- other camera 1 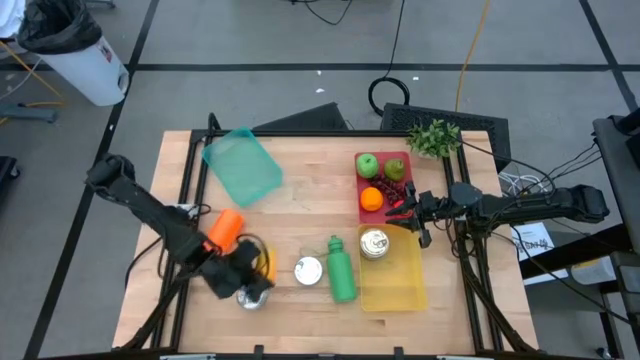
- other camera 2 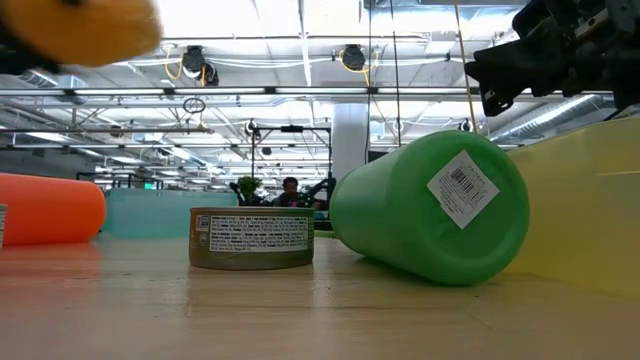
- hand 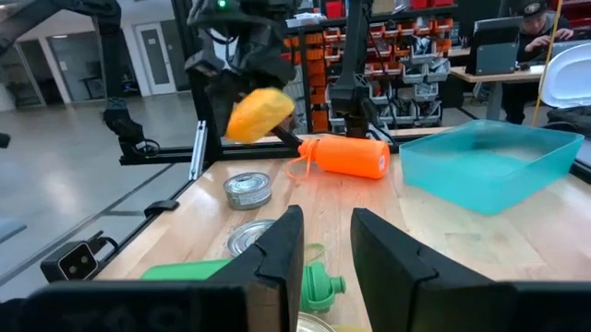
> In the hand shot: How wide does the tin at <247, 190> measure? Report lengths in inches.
approximately 3.0 in
